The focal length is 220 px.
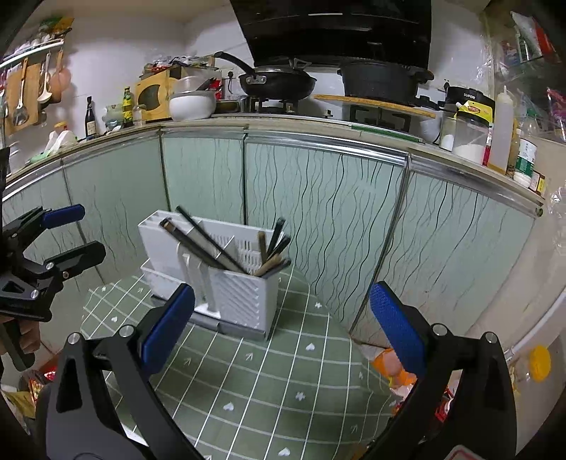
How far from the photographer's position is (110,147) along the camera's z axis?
1.893 feet

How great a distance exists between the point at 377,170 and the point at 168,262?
18.80 inches

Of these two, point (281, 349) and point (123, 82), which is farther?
point (123, 82)

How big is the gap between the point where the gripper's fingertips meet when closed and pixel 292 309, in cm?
31.6

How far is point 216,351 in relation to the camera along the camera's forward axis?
31.8 centimetres

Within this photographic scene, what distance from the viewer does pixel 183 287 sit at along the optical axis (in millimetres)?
101

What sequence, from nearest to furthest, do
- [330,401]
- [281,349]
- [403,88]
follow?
1. [330,401]
2. [281,349]
3. [403,88]

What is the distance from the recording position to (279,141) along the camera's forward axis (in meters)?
0.550

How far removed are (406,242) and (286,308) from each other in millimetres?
338

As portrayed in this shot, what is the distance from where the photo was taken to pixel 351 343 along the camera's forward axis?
13.51 inches

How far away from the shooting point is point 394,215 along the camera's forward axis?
0.475 metres

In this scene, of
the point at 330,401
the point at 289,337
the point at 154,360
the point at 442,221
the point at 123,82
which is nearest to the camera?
the point at 154,360

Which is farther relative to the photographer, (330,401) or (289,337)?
(289,337)

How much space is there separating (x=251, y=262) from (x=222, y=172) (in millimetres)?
434

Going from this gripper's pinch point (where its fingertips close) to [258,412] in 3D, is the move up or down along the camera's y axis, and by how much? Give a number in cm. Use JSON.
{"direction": "down", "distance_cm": 23.6}

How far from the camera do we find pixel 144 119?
943mm

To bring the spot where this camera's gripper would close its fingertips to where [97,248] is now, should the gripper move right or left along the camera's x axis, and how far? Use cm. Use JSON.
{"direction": "left", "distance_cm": 13.6}

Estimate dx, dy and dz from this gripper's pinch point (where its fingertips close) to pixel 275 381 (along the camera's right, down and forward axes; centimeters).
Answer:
(-1.0, 20.8, 15.1)

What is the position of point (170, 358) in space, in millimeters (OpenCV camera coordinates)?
(-190, 227, 288)

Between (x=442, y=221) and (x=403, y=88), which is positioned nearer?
(x=442, y=221)

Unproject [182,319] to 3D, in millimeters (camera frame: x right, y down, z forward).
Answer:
(-47, 45, 90)

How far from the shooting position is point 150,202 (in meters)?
0.831

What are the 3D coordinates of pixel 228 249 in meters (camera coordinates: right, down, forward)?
(-0.082, 0.037, 0.335)

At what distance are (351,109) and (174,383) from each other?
3.036ft

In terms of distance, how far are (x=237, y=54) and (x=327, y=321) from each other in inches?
56.35

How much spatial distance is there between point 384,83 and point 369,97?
7.4 centimetres

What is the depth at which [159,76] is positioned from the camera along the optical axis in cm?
82.6
